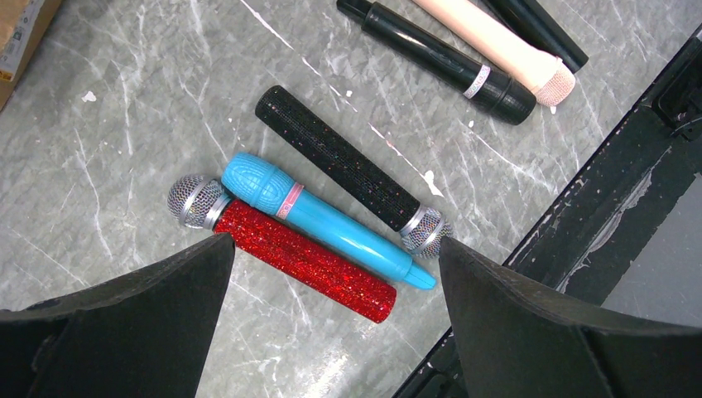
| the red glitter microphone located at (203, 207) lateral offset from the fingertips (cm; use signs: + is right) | -13 |
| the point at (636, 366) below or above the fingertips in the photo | below |
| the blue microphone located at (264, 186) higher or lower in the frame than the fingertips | higher |
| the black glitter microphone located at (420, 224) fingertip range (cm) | 21 |
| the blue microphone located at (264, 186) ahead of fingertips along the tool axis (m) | 0.14 |
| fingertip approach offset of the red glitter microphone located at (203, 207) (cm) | 11 |
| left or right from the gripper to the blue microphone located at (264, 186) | left |
